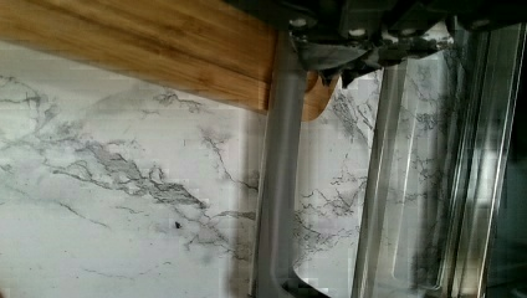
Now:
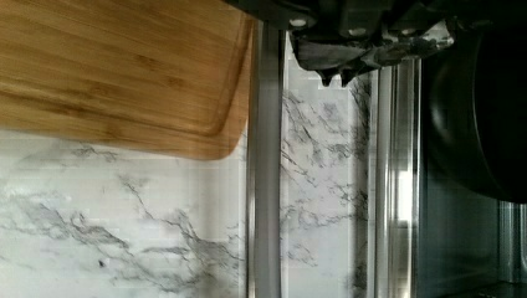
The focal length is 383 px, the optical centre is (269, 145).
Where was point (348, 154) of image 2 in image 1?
[432, 126]
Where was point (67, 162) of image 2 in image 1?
[148, 108]
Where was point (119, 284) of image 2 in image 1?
[194, 249]
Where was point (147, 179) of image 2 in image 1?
[229, 135]
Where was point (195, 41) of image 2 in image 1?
out of view
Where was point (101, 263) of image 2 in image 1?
[177, 225]
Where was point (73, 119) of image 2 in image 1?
[164, 60]
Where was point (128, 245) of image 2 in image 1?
[206, 207]
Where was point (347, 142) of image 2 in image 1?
[433, 112]
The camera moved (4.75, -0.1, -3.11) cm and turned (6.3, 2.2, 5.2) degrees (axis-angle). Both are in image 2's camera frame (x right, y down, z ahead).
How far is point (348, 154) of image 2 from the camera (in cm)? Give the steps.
Same point in image 1: (432, 126)
Lens distortion: small
Corrected for the turn = (432, 126) rotated by (-6.3, -2.2, -5.2) degrees = (414, 154)
Shift in x = 414 - 348 = 66 px
Pixels from centre = 414 - 269 = 145 px
Depth = (focal length * move right - pixels from centre * move ahead) / shift = (383 * 4.75 - 145 * (-3.11)) / 66 = (1819.25 - (-450.95)) / 66 = 2270.2 / 66 = 34.4 cm
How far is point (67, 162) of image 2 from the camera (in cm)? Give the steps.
Same point in image 1: (148, 108)
Lens distortion: small
Corrected for the turn = (148, 108) rotated by (-6.3, -2.2, -5.2) degrees = (131, 162)
Shift in x = 131 - 67 = 64 px
Pixels from centre = 131 - 269 = -138 px
Depth = (focal length * move right - pixels from centre * move ahead) / shift = (383 * 4.75 - (-138) * (-3.11)) / 64 = (1819.25 - 429.18) / 64 = 1390.07 / 64 = 21.7 cm
